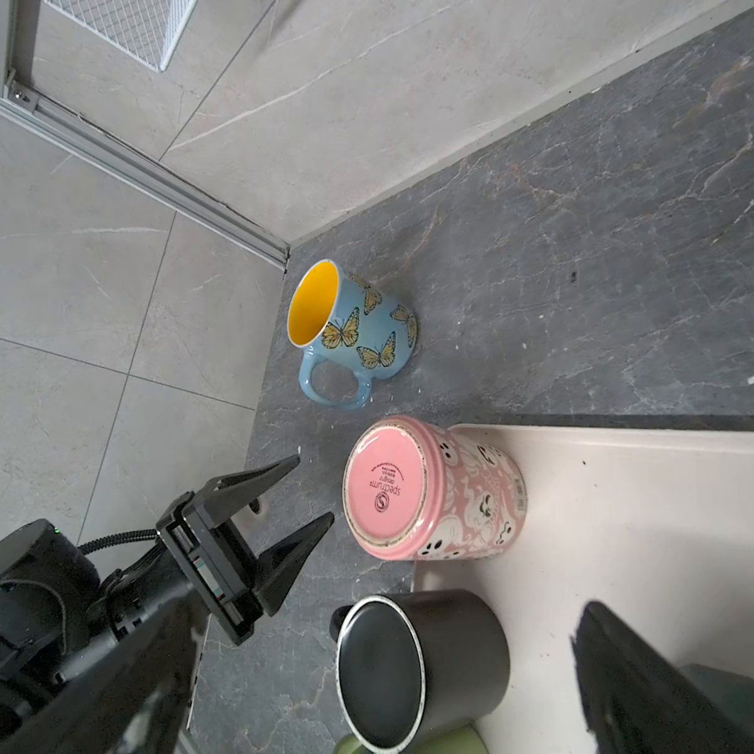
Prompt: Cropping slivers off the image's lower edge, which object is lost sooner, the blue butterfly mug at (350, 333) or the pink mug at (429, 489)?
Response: the pink mug

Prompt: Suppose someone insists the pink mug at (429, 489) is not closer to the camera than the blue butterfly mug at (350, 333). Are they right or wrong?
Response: wrong

